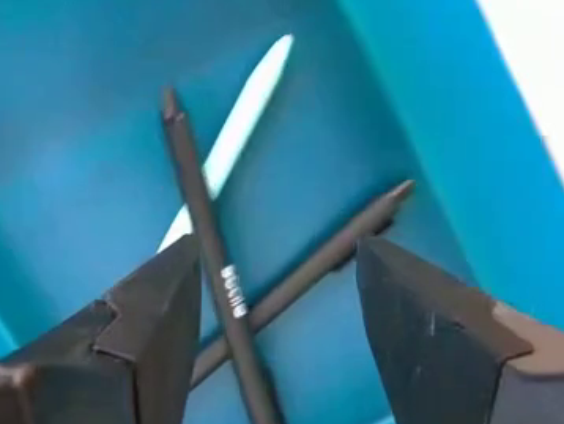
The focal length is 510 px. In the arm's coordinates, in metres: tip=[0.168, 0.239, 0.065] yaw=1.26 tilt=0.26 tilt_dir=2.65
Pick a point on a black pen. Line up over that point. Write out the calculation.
Black pen: at (219, 270)
Spot straight below the gripper: (261, 203)
Error right in the picture ≈ -0.015 m
Error up in the picture ≈ -0.023 m
Picture right, in the arm's axes = (cos(yaw), sin(yaw)) = (cos(1.26), sin(1.26)) = (0.306, 0.952)
Picture up, in the arm's axes = (-sin(yaw), cos(yaw)) = (-0.952, 0.306)
Move = error right × picture right + error up × picture up = -0.015 × (0.306, 0.952) + (-0.023) × (-0.952, 0.306) = (0.017, -0.021) m
Target = tip + move = (0.168, 0.239) + (0.017, -0.021) = (0.185, 0.218) m
Distance to move = √(0.017² + (-0.021)²) = 0.027 m
Lined up already (within 0.02 m)? 0.027 ≥ 0.02, so no
